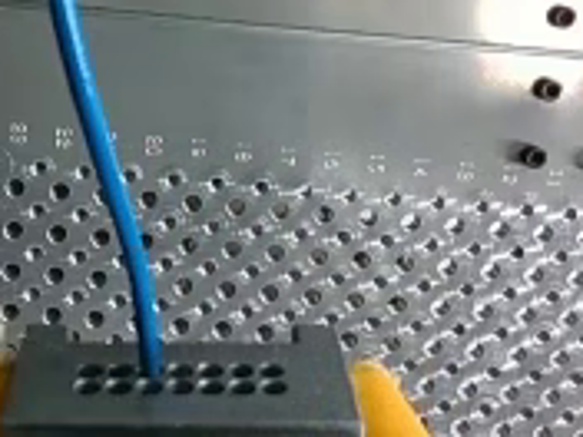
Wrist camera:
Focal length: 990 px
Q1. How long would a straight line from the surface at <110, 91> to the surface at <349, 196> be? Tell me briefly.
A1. 11.8 cm or so.

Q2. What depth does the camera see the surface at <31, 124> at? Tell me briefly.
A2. Around 42.7 cm.

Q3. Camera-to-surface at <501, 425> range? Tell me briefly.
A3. 50.1 cm or so.

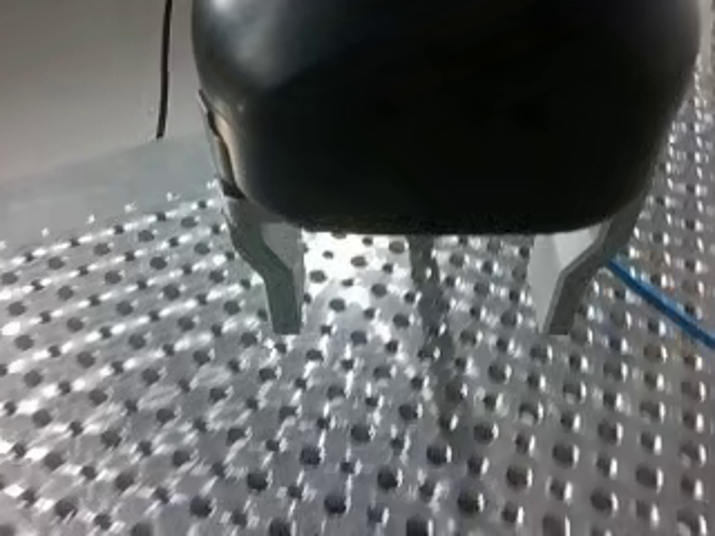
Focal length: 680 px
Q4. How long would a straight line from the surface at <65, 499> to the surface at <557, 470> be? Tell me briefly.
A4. 16.8 cm or so.

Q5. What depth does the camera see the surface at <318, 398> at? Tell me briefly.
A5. Around 25.5 cm.

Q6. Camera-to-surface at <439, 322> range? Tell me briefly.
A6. 28.0 cm or so.

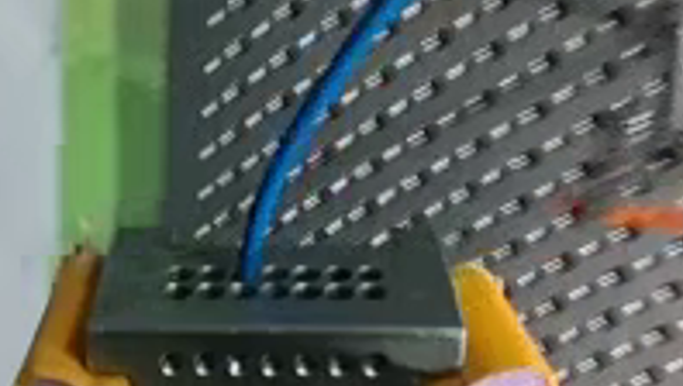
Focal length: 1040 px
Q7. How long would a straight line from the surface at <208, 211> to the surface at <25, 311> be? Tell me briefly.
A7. 12.8 cm or so.

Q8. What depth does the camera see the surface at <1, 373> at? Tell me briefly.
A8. Around 54.2 cm.

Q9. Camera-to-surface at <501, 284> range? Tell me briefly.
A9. 42.5 cm or so.

